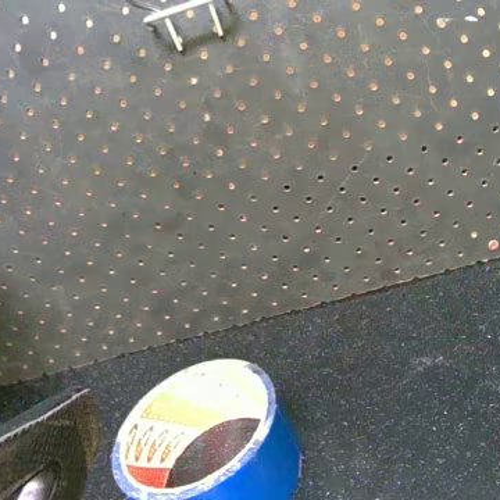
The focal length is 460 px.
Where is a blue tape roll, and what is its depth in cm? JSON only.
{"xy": [260, 477], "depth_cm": 21.8}
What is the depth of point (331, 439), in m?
0.27
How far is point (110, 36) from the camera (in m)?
0.29
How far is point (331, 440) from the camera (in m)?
0.27
